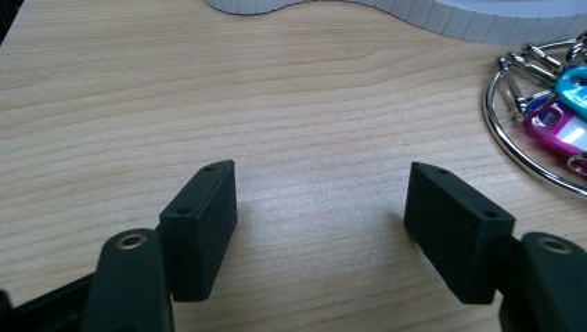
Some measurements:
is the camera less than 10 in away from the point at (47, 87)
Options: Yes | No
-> Yes
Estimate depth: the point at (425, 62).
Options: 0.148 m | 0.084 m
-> 0.148 m
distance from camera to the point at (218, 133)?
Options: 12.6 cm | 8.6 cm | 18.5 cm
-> 12.6 cm
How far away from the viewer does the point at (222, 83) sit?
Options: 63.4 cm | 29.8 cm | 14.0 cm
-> 14.0 cm
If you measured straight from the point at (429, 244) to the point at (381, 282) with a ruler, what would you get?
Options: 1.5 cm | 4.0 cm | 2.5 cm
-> 2.5 cm
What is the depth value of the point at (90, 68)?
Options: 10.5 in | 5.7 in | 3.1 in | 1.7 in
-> 5.7 in
